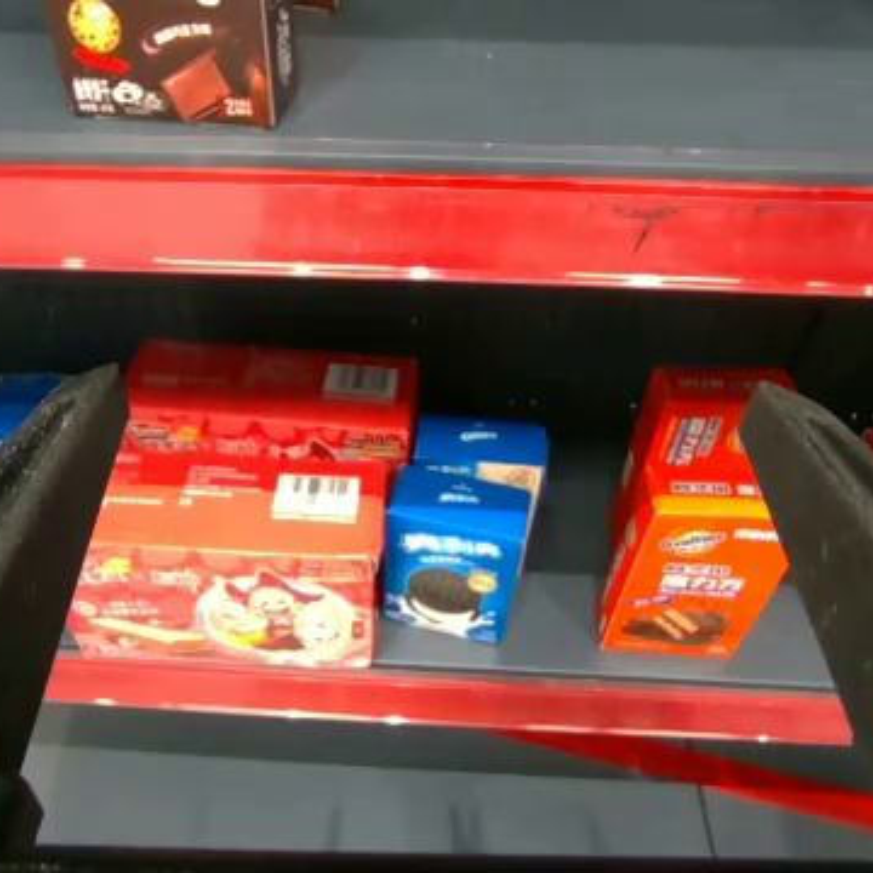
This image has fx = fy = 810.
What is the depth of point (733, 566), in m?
0.520
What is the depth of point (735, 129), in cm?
31.5
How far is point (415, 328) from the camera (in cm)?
74.7
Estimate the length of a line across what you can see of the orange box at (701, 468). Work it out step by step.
True span ≈ 20.9 cm
Endpoints: (688, 652), (709, 369)
Apparent span = sqrt((709 - 688)^2 + (652 - 369)^2) = 284 px
